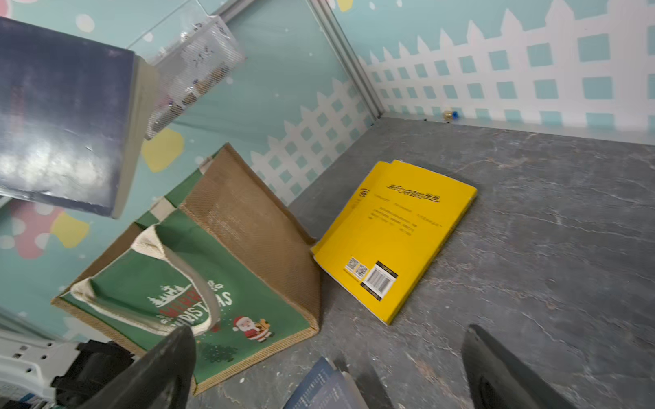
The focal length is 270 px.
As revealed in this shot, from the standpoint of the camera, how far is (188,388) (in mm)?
98

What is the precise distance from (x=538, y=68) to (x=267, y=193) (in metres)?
0.444

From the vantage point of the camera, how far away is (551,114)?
408mm

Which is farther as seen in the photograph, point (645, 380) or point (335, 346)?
point (335, 346)

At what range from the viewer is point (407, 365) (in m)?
0.296

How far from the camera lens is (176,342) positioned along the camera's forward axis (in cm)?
9.1

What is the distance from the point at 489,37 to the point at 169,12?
0.638 m

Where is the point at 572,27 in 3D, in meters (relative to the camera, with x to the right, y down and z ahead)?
(0.295, -0.198, 0.316)

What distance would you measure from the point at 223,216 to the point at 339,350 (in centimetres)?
21.5

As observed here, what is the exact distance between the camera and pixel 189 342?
98mm

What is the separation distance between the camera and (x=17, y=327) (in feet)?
2.126

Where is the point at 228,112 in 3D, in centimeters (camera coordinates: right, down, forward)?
(-25.1, -22.0, 68.4)

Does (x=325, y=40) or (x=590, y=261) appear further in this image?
(x=325, y=40)

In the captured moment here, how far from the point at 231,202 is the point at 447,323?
295 mm

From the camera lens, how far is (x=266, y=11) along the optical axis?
25.51 inches

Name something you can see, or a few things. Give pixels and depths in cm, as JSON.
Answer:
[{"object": "canvas bag", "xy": [221, 293], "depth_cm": 36.7}, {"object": "navy book", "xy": [29, 103], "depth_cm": 22.0}]

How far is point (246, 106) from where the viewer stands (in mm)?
696

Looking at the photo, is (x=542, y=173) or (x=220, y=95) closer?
(x=542, y=173)
